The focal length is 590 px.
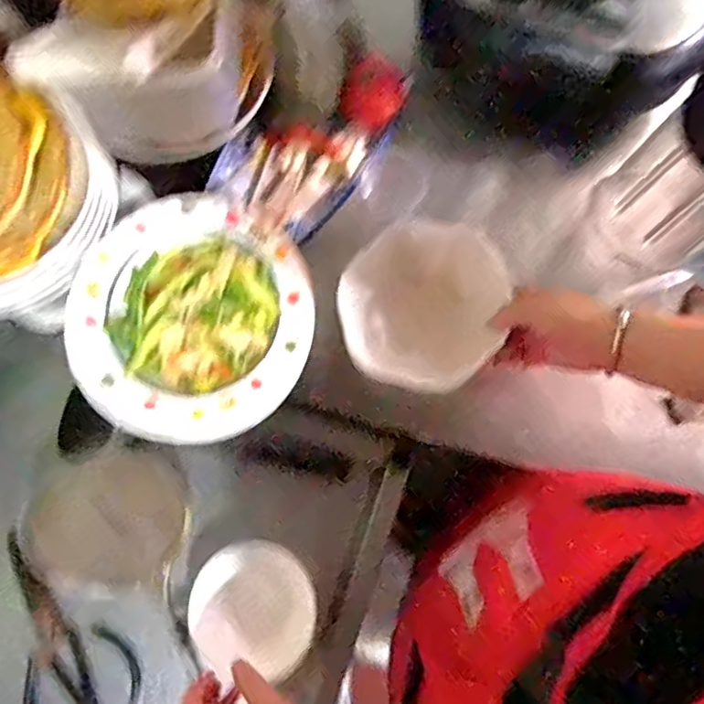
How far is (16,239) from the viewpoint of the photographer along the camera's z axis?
1.696 feet

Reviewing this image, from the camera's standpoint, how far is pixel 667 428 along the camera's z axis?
612 millimetres

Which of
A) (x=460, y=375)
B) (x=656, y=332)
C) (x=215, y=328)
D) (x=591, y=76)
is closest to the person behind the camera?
(x=656, y=332)

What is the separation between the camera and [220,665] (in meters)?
0.54

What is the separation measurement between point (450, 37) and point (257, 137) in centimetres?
23.8

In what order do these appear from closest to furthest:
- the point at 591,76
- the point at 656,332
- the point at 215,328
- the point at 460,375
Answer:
1. the point at 656,332
2. the point at 215,328
3. the point at 460,375
4. the point at 591,76

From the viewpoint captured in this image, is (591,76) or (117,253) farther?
(591,76)

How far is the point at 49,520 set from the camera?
59.8 centimetres

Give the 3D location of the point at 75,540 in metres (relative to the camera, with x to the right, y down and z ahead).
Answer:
(-0.281, 0.192, 0.600)

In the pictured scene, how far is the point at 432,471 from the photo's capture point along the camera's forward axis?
2.009 ft

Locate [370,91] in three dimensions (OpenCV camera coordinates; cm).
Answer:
(2.1, -28.8, 65.3)

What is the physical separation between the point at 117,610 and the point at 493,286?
1.644ft

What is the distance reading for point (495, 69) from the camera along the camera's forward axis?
25.82 inches

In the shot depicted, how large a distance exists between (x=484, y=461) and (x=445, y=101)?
1.356ft

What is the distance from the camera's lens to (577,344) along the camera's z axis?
0.52 m

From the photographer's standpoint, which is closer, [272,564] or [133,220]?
[133,220]

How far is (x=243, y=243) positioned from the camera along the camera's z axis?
21.53 inches

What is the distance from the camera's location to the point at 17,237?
0.52m

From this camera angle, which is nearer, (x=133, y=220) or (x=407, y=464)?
(x=133, y=220)

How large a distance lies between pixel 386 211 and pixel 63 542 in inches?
18.71

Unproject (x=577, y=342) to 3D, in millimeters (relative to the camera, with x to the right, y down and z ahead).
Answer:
(198, -8, 520)

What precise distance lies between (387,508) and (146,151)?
1.450 ft

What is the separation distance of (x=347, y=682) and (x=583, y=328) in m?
0.38
